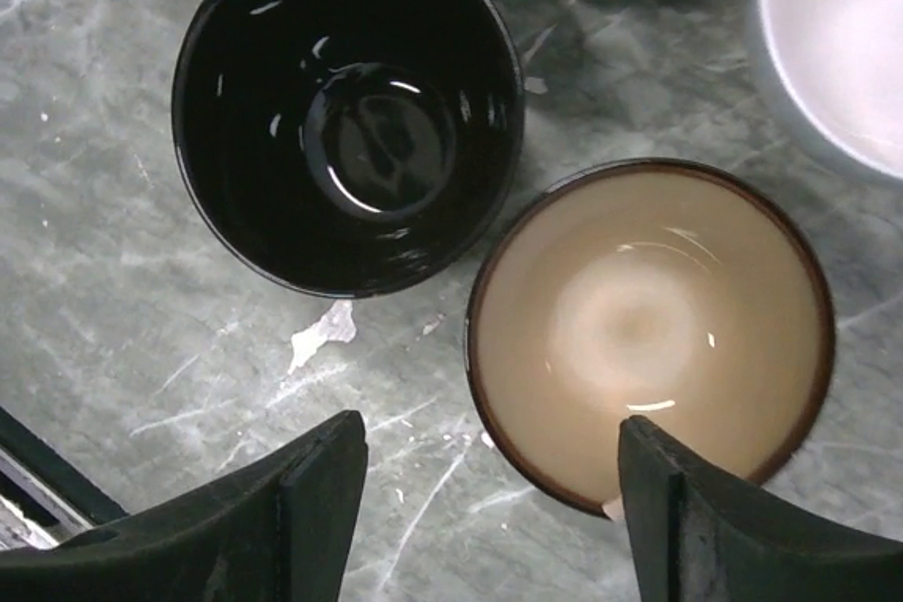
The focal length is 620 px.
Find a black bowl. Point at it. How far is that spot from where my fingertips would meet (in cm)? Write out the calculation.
Where the fingertips would meet: at (502, 419), depth ≈ 14.9 cm
Black bowl: at (348, 110), depth ≈ 23.6 cm
Forward = object depth − fingertip depth = 23.6 − 14.9 = 8.7 cm
Right of the fingertips ≈ -6.1 cm
Down from the fingertips ≈ -10.8 cm
Straight-line distance = √(forward² + right² + down²) = √(8.7² + (-6.1)² + (-10.8)²) = 15.2 cm
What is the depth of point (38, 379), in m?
0.273
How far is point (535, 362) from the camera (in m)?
0.223
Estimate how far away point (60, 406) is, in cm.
27.4
